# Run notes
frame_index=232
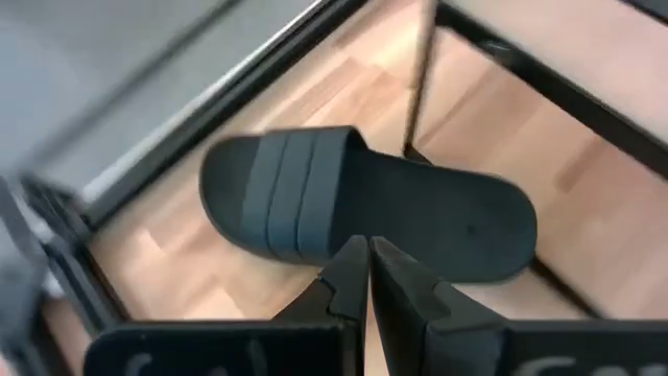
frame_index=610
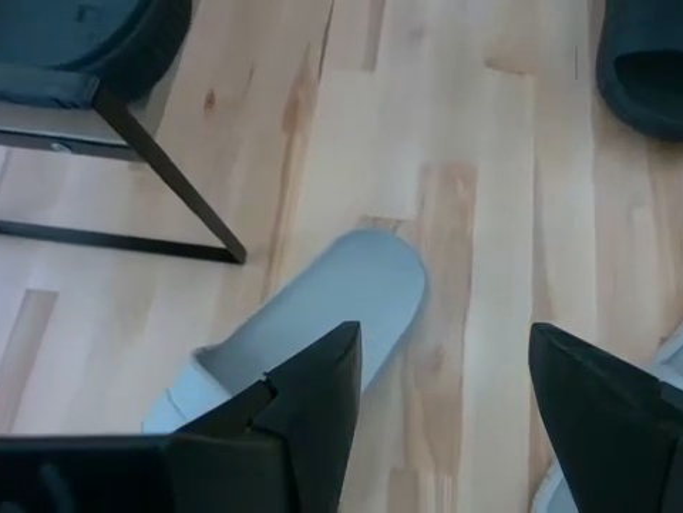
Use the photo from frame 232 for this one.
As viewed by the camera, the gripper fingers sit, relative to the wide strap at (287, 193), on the right.
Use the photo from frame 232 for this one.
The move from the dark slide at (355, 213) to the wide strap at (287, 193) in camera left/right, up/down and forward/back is 0.04 m to the left, 0.01 m up and 0.02 m back.
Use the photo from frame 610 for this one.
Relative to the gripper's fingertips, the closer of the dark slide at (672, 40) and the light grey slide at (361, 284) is the light grey slide.
